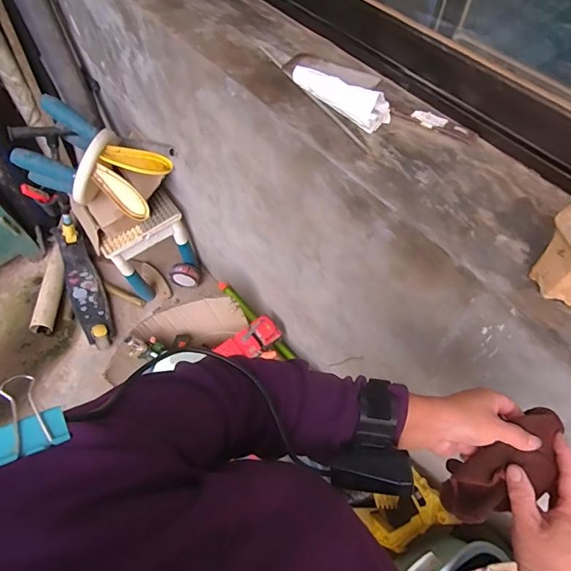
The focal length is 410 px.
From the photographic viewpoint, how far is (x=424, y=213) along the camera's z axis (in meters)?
0.558

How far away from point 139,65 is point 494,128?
83.2 cm

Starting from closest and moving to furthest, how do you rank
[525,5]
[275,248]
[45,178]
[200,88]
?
[200,88] → [275,248] → [45,178] → [525,5]

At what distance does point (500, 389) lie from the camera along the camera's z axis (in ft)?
1.922

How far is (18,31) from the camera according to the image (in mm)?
1367

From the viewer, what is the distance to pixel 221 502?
0.745 ft

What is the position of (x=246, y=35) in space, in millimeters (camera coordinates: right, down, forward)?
(-75, -474, 790)

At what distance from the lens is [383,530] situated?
960 mm

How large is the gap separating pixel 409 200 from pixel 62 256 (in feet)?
4.819

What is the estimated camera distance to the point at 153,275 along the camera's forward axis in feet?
5.591

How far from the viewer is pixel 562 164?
58.3cm

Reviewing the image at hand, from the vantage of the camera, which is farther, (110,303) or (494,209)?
(110,303)

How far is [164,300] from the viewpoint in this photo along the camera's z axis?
1631mm

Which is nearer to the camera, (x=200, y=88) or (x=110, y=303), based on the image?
(x=200, y=88)

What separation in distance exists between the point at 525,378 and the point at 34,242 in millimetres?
1738

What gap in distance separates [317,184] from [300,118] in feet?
0.346

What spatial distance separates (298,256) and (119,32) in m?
0.718

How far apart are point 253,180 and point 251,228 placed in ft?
0.601

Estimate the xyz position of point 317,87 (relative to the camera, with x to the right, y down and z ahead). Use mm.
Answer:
(52, -319, 672)

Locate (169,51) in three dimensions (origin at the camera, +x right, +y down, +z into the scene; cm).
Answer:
(-23.7, -47.8, 84.5)

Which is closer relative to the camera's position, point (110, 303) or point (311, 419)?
point (311, 419)

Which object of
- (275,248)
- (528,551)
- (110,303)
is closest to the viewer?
(528,551)

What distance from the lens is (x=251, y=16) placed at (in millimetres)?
831
